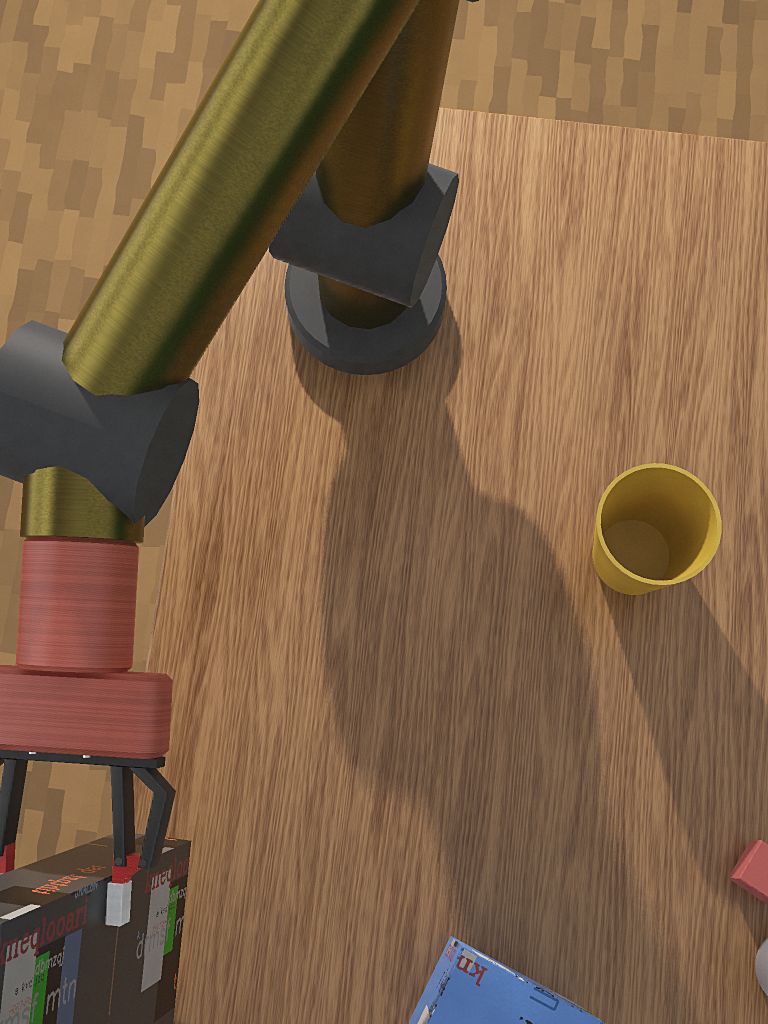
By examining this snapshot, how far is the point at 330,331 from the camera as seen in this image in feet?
3.570

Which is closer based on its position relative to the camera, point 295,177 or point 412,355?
point 295,177

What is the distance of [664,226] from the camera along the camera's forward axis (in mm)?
1149

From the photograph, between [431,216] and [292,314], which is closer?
[431,216]

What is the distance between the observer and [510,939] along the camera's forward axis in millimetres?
1013

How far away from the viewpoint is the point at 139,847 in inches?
36.55

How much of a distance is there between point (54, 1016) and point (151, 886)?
140 millimetres

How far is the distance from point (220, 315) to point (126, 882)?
0.336 metres

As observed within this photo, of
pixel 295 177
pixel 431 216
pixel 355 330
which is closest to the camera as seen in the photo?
pixel 295 177

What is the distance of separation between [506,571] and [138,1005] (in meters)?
0.408

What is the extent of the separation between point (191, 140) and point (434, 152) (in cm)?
42.2

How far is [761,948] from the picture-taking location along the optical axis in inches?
39.34

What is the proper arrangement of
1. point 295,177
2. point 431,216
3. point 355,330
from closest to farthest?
point 295,177 < point 431,216 < point 355,330

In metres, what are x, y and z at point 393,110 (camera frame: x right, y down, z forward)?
(0.006, -0.240, 0.847)

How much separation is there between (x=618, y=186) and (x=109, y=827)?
42.81 inches

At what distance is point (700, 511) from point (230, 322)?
39.6cm

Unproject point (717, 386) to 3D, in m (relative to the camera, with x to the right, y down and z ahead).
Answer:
(0.262, -0.099, 1.116)

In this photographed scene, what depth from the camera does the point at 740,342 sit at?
3.691 ft

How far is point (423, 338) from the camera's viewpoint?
109.0 centimetres

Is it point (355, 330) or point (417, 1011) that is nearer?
point (417, 1011)

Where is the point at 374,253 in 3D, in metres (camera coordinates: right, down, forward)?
(-0.006, -0.172, 0.944)

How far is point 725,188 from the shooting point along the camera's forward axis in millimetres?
1158

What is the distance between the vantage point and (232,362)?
3.669 ft
